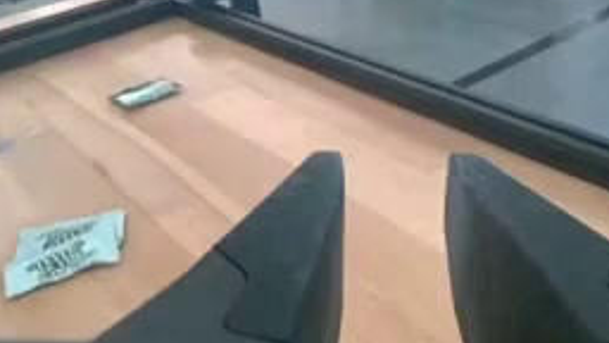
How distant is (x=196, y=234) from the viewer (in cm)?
45.0

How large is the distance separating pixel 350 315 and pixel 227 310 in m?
0.31

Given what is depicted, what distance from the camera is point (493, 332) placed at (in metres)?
0.09

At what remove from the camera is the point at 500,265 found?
83mm

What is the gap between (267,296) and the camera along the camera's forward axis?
6.7cm

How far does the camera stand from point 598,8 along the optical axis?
3.04m

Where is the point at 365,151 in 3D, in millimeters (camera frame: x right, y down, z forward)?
(40, -14, 507)

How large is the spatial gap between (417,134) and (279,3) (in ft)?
10.57

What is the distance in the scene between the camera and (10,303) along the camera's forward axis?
1.367ft

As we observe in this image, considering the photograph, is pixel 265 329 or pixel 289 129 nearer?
pixel 265 329

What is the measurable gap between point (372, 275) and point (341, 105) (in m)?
0.20

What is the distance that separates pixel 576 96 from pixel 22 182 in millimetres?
2170

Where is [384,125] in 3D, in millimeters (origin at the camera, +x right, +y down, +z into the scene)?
(56, -33, 538)

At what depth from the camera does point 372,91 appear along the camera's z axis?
1.900ft

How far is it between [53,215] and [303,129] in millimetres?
175

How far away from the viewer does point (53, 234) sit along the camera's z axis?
46.9cm

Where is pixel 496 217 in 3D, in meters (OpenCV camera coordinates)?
(0.021, 0.005, 0.085)

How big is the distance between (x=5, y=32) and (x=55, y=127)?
23.0cm

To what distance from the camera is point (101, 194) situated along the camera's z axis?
505 mm
